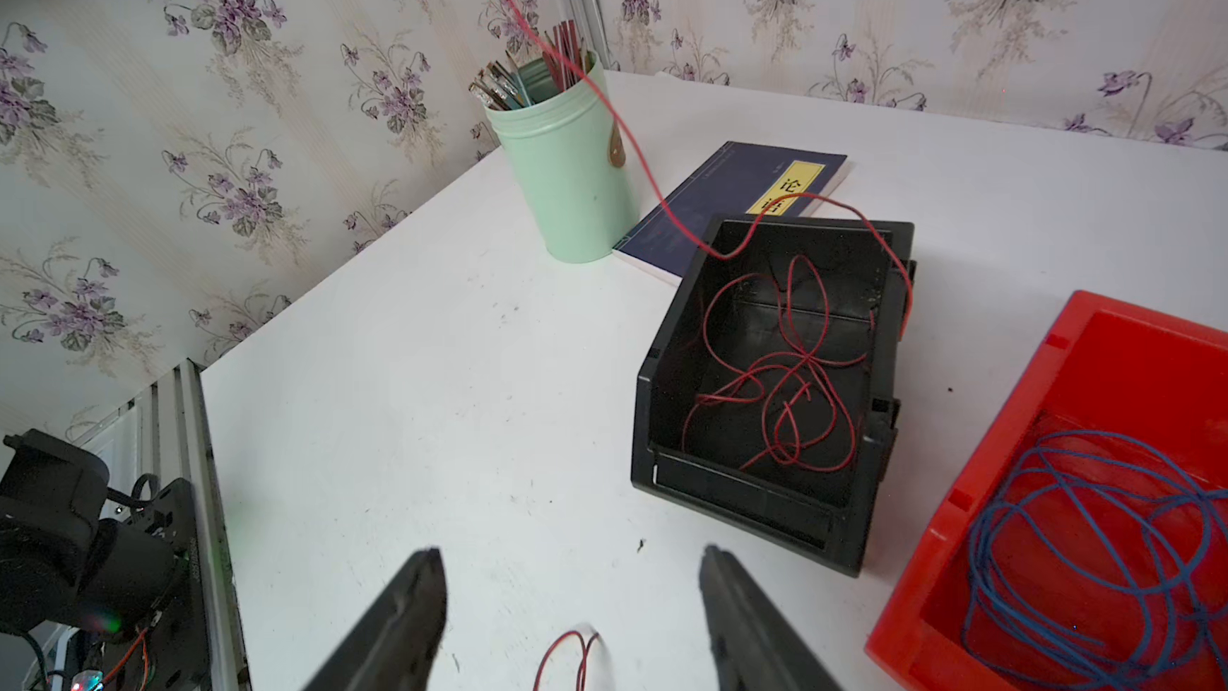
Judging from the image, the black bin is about 18 centimeters long.
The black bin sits 24 centimeters from the camera.
